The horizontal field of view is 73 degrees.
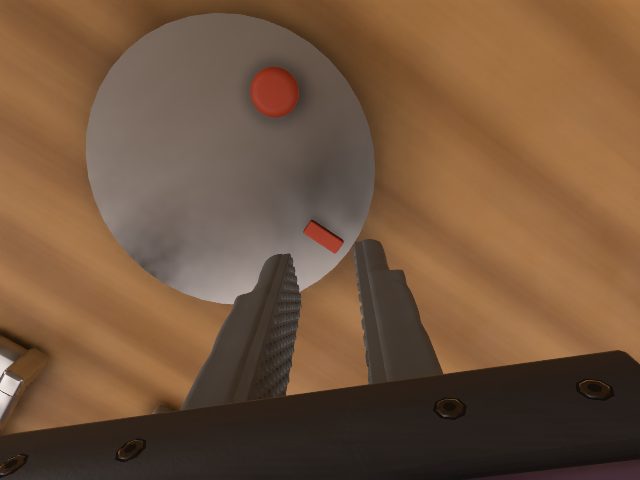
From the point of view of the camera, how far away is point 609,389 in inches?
2.43

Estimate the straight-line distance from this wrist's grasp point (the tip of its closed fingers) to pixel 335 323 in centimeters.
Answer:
8.1

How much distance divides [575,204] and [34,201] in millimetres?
295

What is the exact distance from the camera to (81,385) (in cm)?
27.8

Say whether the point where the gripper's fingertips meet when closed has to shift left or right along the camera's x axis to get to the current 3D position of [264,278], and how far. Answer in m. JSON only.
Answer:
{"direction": "left", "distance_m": 0.023}

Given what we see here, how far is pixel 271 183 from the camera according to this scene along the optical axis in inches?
8.26

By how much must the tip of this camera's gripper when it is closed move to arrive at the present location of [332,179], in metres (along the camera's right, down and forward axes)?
(0.003, -0.043, 0.023)

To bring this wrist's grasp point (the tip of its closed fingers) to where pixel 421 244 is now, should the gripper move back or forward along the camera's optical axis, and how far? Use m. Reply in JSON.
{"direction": "forward", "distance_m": 0.055}

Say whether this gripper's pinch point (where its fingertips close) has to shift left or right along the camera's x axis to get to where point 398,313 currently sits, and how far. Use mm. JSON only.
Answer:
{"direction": "right", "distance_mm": 18}

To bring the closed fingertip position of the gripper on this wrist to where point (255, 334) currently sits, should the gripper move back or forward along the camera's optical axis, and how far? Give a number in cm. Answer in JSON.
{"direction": "back", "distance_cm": 6.5}

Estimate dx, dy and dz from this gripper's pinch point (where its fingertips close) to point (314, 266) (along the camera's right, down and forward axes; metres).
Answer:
(-0.006, -0.001, 0.037)

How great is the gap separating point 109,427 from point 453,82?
0.204m

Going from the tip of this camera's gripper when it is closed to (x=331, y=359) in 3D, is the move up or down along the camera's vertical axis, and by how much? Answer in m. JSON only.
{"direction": "down", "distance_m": 0.059}

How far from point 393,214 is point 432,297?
5.5 cm

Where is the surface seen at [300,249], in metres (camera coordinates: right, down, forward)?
(-0.010, 0.005, 0.220)

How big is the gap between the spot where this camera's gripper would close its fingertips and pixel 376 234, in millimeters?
63

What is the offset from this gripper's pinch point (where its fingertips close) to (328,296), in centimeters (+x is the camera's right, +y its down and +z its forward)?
(0.2, 1.9, 6.7)

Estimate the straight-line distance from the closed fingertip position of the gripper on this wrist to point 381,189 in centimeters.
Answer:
6.8

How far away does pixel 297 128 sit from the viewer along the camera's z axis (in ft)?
0.660

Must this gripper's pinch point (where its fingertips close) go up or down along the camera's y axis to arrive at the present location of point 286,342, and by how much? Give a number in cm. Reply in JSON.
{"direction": "down", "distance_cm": 1.9}
